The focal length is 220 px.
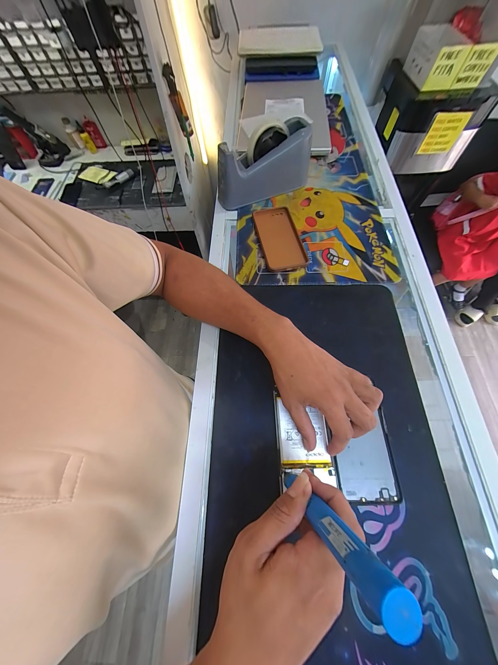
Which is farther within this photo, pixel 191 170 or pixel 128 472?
pixel 191 170

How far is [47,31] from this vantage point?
618 mm

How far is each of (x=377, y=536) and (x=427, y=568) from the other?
5.4 cm

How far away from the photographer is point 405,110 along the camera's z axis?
2.451 ft

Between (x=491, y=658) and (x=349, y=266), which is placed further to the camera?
(x=349, y=266)

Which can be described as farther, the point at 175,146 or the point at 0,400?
the point at 175,146

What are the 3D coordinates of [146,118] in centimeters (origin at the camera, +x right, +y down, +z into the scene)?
(-39.9, -83.0, 85.4)

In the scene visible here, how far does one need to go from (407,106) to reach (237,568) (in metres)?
1.214

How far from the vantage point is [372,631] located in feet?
0.738

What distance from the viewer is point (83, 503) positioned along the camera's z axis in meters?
0.158

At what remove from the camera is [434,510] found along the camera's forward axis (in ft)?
0.856

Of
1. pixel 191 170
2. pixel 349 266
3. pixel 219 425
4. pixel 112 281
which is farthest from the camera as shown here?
pixel 191 170

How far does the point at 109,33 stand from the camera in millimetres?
524

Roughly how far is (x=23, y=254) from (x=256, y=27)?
0.914m

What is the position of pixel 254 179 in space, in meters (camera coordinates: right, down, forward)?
(0.011, -0.311, 0.446)

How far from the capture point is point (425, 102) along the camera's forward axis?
72.4 cm

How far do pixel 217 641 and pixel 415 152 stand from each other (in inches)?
50.15

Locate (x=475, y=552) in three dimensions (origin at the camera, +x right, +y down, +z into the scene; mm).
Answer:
(285, 276, 276)

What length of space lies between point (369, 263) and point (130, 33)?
929 mm

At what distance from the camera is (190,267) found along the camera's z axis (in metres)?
0.331

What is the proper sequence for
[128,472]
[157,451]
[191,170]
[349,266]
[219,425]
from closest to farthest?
[128,472], [157,451], [219,425], [349,266], [191,170]

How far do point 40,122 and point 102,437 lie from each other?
140.0cm

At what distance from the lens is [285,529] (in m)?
0.172
